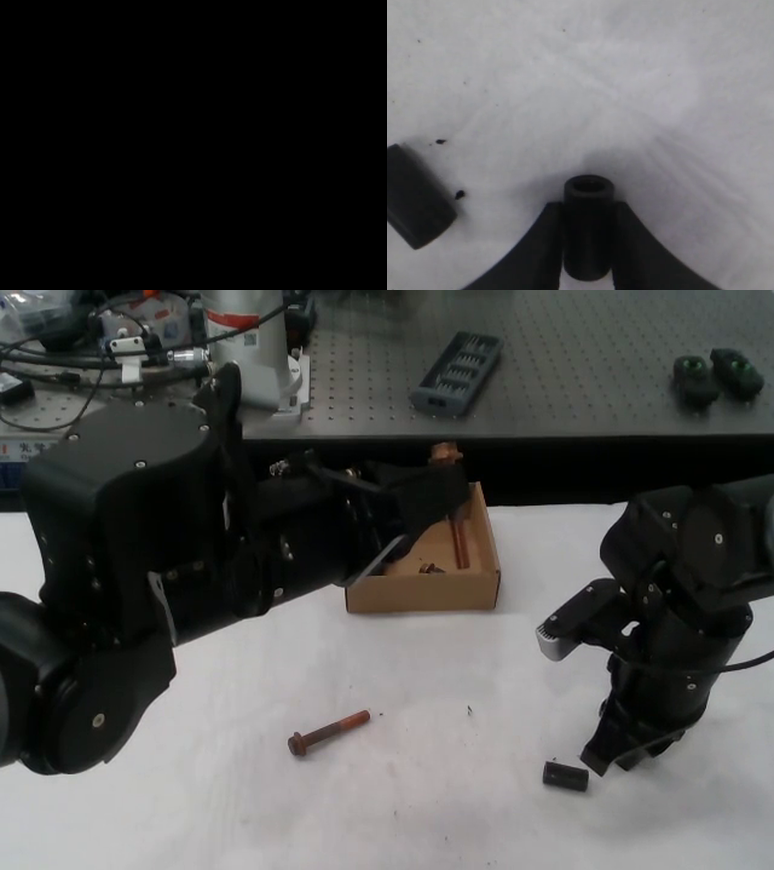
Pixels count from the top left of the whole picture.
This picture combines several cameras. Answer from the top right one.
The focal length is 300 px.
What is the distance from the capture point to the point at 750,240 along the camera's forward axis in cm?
12.4

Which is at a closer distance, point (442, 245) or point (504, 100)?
point (504, 100)

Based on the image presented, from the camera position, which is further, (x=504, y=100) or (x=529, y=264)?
(x=504, y=100)

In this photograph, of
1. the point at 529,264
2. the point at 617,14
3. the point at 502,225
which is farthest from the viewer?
the point at 502,225

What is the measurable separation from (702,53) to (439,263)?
128mm

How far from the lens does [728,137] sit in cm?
10.8

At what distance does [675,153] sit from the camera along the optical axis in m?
0.110

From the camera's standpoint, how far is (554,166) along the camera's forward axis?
11.1 cm

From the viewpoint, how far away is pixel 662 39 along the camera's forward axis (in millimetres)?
96

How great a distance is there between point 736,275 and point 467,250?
0.369 feet

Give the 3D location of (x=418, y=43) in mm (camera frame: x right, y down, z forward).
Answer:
(-51, -32, 96)

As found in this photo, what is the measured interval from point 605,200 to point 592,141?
0.87 inches

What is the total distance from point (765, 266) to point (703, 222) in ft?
0.122

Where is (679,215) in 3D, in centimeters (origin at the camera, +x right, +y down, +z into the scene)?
(3.9, 2.8, 12.0)

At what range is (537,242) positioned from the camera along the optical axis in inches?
3.16

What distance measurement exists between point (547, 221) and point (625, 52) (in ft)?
0.193

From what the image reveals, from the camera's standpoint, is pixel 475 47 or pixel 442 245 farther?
pixel 442 245

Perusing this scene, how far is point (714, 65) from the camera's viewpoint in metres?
0.099

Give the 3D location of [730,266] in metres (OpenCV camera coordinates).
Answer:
(0.063, 0.051, 0.129)

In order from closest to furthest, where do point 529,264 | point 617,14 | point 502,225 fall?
1. point 529,264
2. point 617,14
3. point 502,225

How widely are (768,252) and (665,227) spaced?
0.152ft

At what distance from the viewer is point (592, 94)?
102mm

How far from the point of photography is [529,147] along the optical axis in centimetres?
10.9
